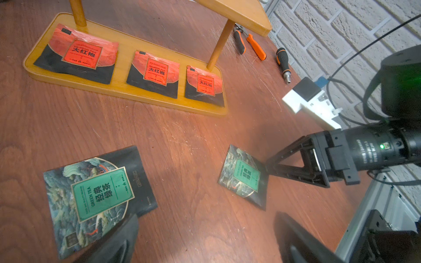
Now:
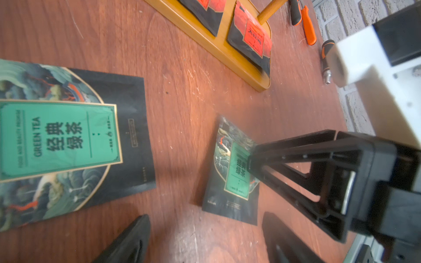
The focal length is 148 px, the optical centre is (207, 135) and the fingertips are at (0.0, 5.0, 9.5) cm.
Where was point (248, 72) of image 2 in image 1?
[207, 109]
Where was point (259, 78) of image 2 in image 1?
[217, 110]
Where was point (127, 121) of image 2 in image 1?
[133, 173]
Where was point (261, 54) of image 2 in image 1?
[213, 94]
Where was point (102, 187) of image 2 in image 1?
[126, 214]
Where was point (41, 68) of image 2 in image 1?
[85, 162]
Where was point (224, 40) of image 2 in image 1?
[183, 97]
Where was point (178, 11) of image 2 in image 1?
[148, 96]
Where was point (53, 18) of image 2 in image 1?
[84, 134]
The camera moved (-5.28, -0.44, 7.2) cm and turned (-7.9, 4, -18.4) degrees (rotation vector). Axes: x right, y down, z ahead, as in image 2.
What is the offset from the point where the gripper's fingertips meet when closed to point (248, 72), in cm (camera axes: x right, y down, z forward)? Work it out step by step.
Same point in image 1: (207, 109)
Lens distortion: small
Corrected for the turn = (207, 109) rotated by (7.9, -4, 18.4) degrees = (208, 87)
Disparity in x = 208 - 248 = -40 px
Pixels from centre = 208 - 207 = 1 px
Depth = (focal length × move right - pixels from centre × move ahead) / disparity = (148 × (-5.28) - 1 × 7.2) / (-40) = (-781.44 - 7.2) / (-40) = -788.64 / (-40) = 19.7 cm
Right of the camera ≈ 5.6 cm
Down from the camera ≈ -7.9 cm
Offset = (right, down, depth) - fingertips = (5.6, -7.9, 19.7) - (0.0, 5.0, 9.5) = (5.6, -12.9, 10.2) cm
Would closing now pinch that exact spot? no
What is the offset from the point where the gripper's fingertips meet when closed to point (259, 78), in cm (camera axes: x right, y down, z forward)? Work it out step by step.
Same point in image 1: (217, 110)
Lens distortion: small
Corrected for the turn = (217, 110) rotated by (7.9, -4, 18.4) degrees = (218, 92)
Disparity in x = 218 - 259 = -41 px
Pixels from centre = 218 - 207 = 11 px
Depth = (focal length × move right - pixels from centre × move ahead) / disparity = (148 × (-5.28) - 11 × 7.2) / (-41) = (-781.44 - 79.2) / (-41) = -860.64 / (-41) = 21.0 cm
Right of the camera ≈ 7.4 cm
Down from the camera ≈ -7.6 cm
Offset = (right, down, depth) - fingertips = (7.4, -7.6, 21.0) - (0.0, 5.0, 9.5) = (7.4, -12.6, 11.5) cm
Would closing now pinch that exact spot? no
